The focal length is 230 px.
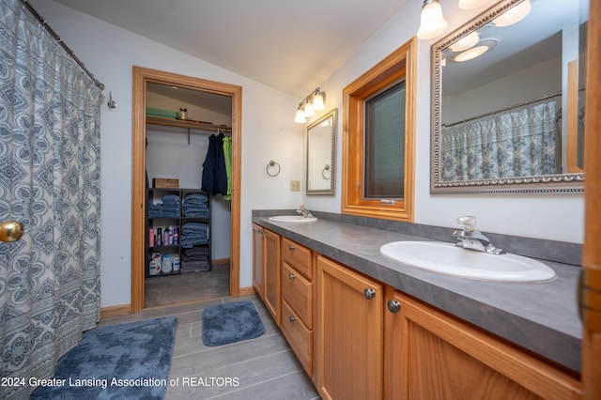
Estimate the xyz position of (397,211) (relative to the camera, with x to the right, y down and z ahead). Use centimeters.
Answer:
(55, 7, 130)

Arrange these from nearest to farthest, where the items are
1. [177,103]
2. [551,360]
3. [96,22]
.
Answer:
[551,360] < [96,22] < [177,103]

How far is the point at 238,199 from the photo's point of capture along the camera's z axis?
7.35 feet

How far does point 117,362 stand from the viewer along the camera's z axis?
1331 millimetres

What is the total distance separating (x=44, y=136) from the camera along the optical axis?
118cm

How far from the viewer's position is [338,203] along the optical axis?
1.85 m

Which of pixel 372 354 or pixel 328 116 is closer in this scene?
pixel 372 354

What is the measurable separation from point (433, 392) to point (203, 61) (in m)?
2.64

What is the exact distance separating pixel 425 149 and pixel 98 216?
2.24m

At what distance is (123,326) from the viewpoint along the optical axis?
1707 mm

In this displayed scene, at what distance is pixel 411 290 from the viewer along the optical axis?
0.58m

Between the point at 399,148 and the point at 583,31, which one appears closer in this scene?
the point at 583,31

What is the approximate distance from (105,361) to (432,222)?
1.96 m

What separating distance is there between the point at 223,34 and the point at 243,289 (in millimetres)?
2194

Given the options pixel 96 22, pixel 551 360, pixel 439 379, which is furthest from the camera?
pixel 96 22

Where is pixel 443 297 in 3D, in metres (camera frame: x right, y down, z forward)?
(0.31, 0.21, 0.50)

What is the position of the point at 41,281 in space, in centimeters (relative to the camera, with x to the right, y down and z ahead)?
(-131, 41, 117)

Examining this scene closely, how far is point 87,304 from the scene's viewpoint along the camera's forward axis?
166 centimetres

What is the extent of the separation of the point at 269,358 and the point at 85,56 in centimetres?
257

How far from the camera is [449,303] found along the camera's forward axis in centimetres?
49

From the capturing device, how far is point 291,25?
150cm

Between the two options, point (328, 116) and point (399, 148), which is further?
point (328, 116)

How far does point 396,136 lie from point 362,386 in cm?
130
